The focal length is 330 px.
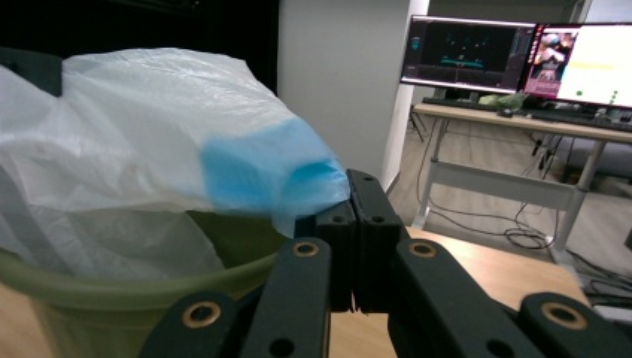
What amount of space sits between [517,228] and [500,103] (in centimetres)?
86.6

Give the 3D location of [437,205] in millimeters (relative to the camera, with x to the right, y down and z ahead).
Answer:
(857, 187, 2269)

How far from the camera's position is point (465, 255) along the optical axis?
0.552 meters

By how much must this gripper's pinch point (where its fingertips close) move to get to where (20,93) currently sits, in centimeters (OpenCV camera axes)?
(-15.3, -4.8, 4.6)

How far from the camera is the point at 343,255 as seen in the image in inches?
3.57

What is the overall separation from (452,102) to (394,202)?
2.584 ft

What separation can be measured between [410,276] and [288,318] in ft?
0.093

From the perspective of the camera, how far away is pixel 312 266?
7.3 centimetres

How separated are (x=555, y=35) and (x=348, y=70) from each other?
39.90 inches

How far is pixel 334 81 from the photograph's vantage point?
1908mm

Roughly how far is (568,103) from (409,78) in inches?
30.50

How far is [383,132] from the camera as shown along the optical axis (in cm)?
190.1

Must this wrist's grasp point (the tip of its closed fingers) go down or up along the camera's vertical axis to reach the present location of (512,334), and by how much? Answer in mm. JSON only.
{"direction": "down", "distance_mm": 21}

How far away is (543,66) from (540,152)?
2.737m

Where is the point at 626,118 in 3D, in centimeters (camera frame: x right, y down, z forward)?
(142.0, -27.3, 147.1)

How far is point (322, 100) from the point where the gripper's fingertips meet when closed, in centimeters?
192.0

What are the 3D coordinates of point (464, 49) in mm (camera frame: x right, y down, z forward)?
(779, -671, 1685)

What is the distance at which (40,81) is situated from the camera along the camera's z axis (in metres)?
0.170

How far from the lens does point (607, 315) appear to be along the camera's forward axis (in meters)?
1.348

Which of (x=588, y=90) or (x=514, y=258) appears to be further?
(x=588, y=90)

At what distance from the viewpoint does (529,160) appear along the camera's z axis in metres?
3.561

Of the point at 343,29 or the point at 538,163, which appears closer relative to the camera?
the point at 343,29

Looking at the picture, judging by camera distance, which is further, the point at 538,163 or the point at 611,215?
the point at 538,163

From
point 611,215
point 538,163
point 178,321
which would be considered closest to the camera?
point 178,321

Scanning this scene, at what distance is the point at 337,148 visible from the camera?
80.00 inches

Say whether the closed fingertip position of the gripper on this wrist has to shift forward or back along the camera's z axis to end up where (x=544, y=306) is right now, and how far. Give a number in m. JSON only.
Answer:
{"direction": "back", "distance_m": 0.050}

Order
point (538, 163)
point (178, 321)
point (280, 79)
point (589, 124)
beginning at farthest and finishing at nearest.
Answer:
point (538, 163) > point (280, 79) > point (589, 124) > point (178, 321)
